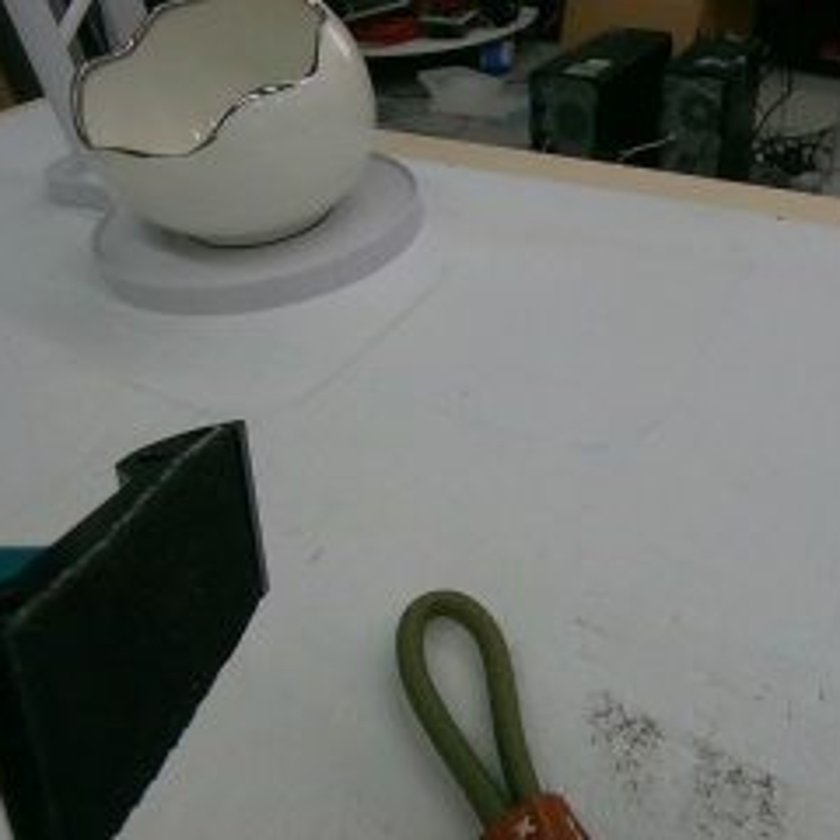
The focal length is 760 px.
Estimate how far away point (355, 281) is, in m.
0.364
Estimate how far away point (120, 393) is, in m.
0.306
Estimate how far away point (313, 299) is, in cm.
35.3
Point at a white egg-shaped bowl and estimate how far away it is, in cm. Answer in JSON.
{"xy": [201, 96], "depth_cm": 39.5}
